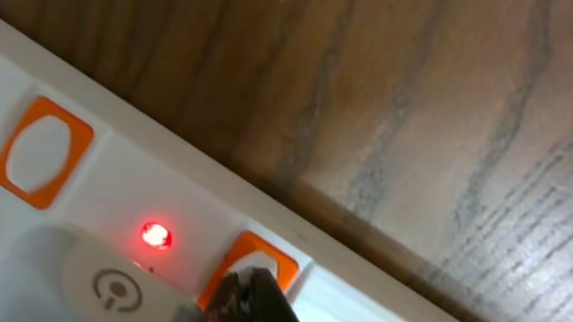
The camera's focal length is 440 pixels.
Distance of pixel x=452, y=238 from the lens? Answer in metres. Number only.
0.117
Range to pixel x=178, y=172? Answer in metres. Number only.
0.096
Work out how far pixel x=71, y=246 is from the camera's viewpoint. Answer in metres. Number only.
0.077
